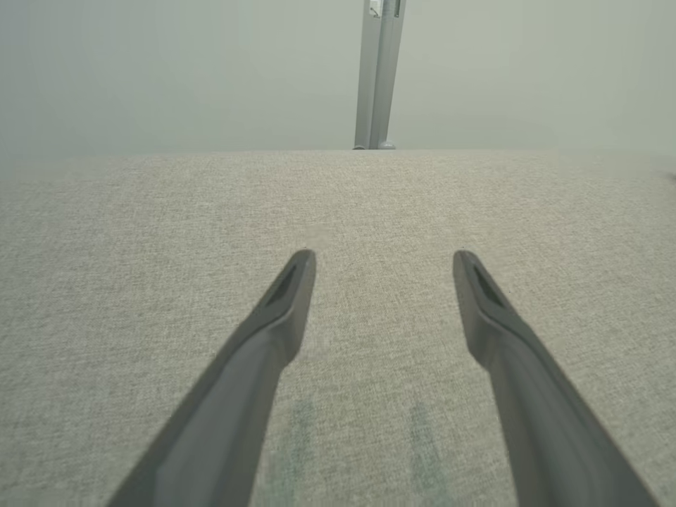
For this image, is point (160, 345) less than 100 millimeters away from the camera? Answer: No
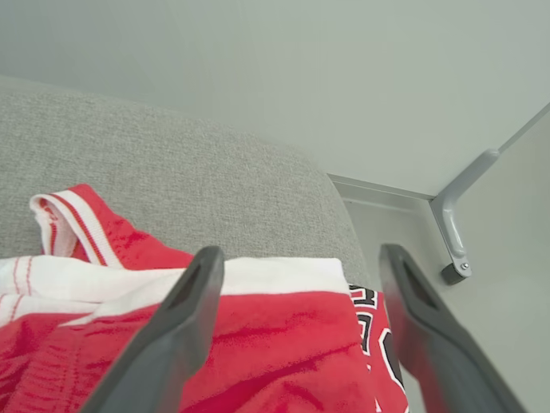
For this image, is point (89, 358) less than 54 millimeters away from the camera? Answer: No
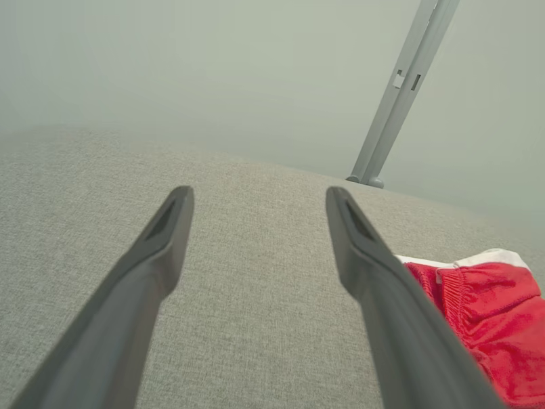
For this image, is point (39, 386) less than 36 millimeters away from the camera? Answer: No
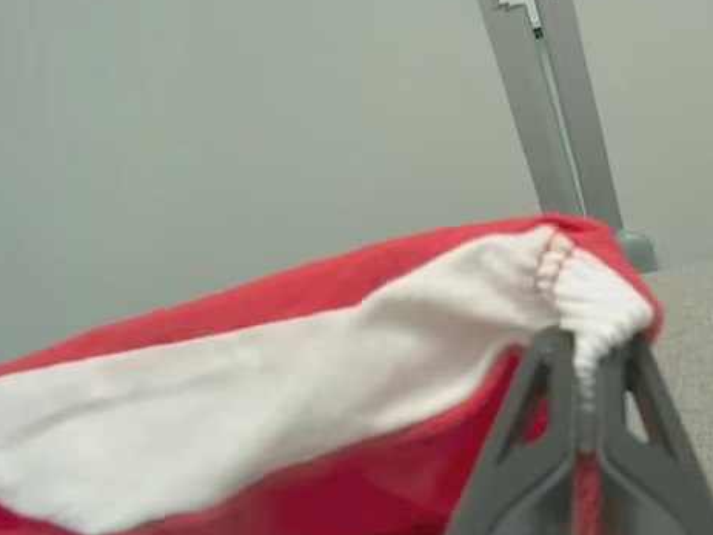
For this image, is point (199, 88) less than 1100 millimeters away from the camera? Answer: Yes
